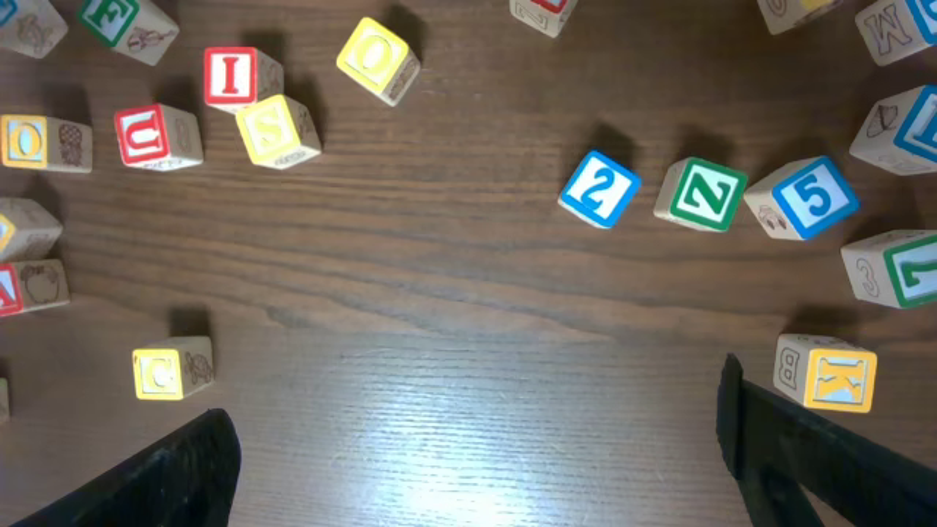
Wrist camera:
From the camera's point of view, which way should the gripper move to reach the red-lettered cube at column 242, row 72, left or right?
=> left
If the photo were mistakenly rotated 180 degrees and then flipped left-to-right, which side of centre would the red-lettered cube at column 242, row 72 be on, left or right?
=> left
